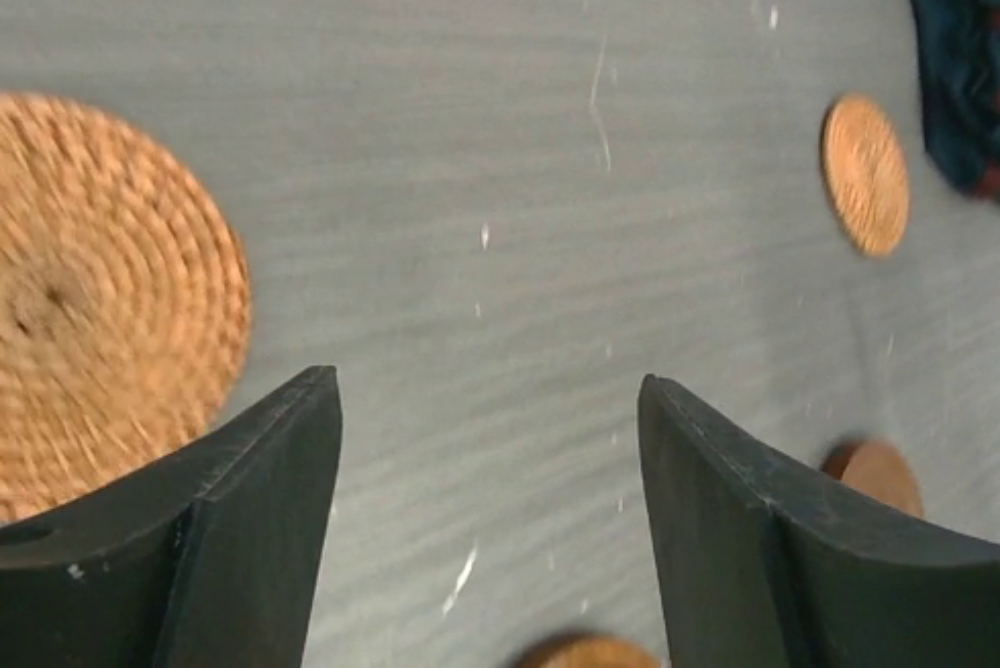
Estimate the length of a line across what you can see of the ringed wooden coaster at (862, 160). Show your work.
Physical size: about 10.1 cm
Opposite edges: (840, 98), (891, 251)
Apparent size = sqrt((891 - 840)^2 + (251 - 98)^2) = 161 px
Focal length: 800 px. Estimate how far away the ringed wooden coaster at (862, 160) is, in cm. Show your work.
Distance from the camera = focal length * physical size / apparent size = 800 * 10.1 / 161 = 50.2 cm
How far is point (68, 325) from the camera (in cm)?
20.5
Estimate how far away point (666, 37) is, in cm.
39.3
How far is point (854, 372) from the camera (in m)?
0.464
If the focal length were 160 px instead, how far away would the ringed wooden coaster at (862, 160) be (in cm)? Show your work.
Distance from the camera = focal length * physical size / apparent size = 160 * 10.1 / 161 = 10.0 cm
